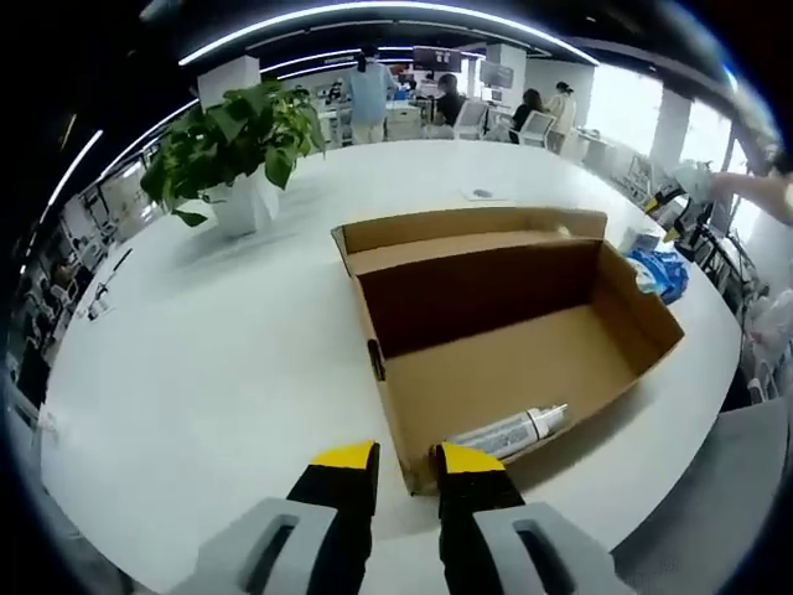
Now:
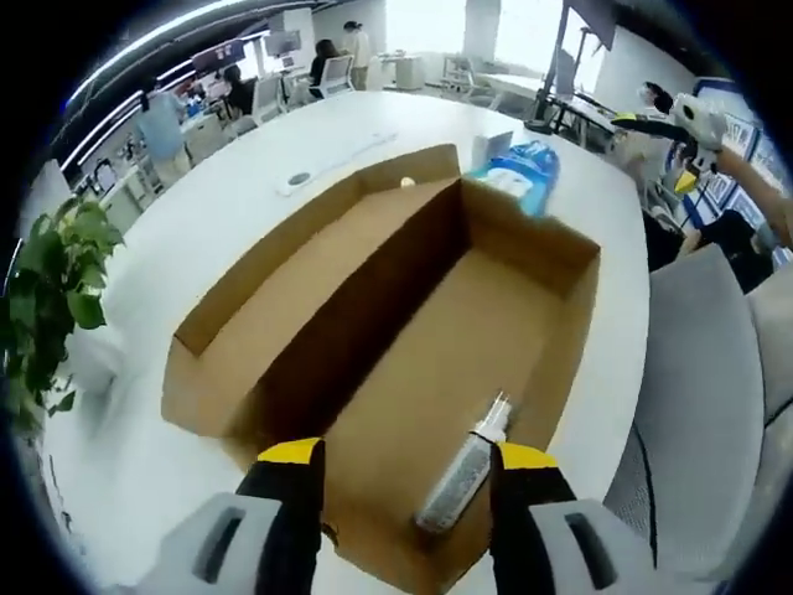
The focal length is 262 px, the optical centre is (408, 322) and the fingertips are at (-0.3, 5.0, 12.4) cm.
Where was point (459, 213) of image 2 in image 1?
[592, 272]
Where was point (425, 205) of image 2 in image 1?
[567, 246]
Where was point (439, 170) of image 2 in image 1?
[589, 230]
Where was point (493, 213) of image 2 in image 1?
[614, 279]
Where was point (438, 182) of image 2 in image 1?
[584, 237]
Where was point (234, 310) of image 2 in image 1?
[394, 243]
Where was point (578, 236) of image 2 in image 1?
[671, 319]
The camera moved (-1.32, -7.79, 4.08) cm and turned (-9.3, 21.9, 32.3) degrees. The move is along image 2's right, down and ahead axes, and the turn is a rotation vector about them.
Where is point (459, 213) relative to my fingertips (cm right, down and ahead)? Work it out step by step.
Same point in image 1: (592, 272)
Lens distortion: too large to triangulate
Depth by eye ≈ 25.1 cm
Right of the camera ≈ 5.2 cm
Down from the camera ≈ -11.3 cm
Offset = (right, down, depth) − fingertips = (5.2, -11.3, 25.1) − (-0.3, 5.0, 12.4) = (5.5, -16.3, 12.7) cm
Between the fingers? no
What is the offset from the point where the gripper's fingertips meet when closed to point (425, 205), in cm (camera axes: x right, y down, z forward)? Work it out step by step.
Same point in image 1: (567, 246)
Lens distortion: too large to triangulate
Depth by eye ≈ 20.0 cm
Right of the camera ≈ 1.4 cm
Down from the camera ≈ -9.7 cm
Offset = (right, down, depth) − fingertips = (1.4, -9.7, 20.0) − (-0.3, 5.0, 12.4) = (1.7, -14.7, 7.6) cm
Between the fingers? no
